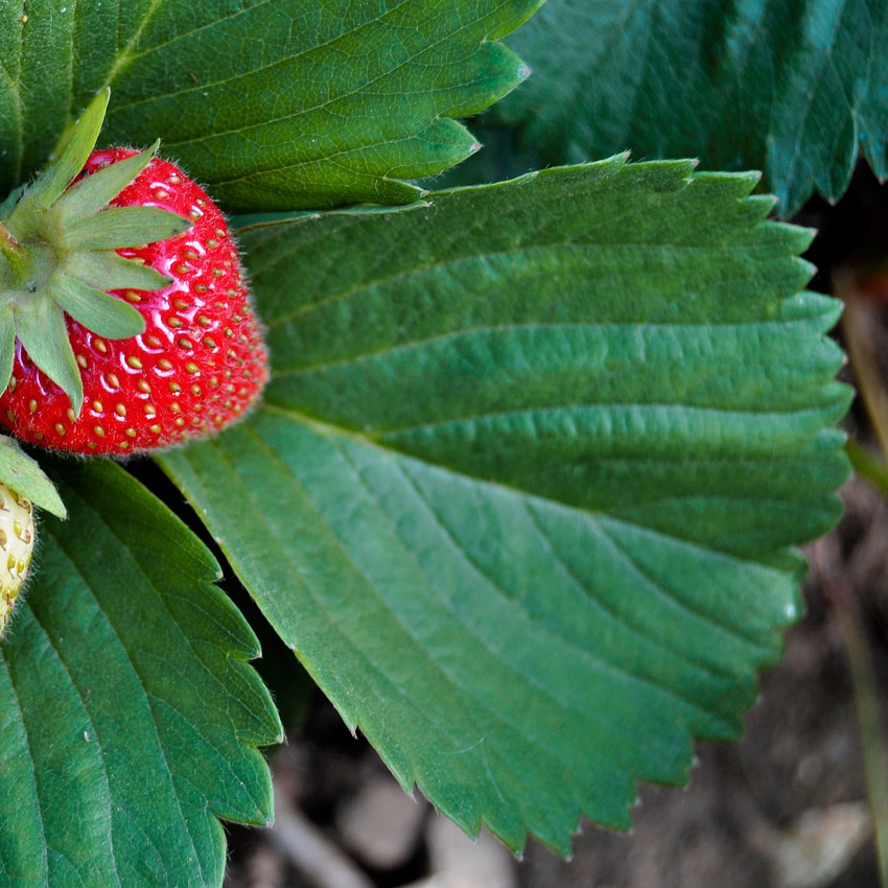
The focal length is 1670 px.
(1) 0.1 m of clearance, enough for the green leaf @ (537, 476)?
Solution: Yes.
(2) Which is nearer in depth, the green leaf @ (537, 476) or the red strawberry @ (110, 310)?
Solution: The red strawberry.
(3) If I drew a straight line from the green leaf @ (537, 476) to the red strawberry @ (110, 310), how long would it be?
Solution: 0.067 m.
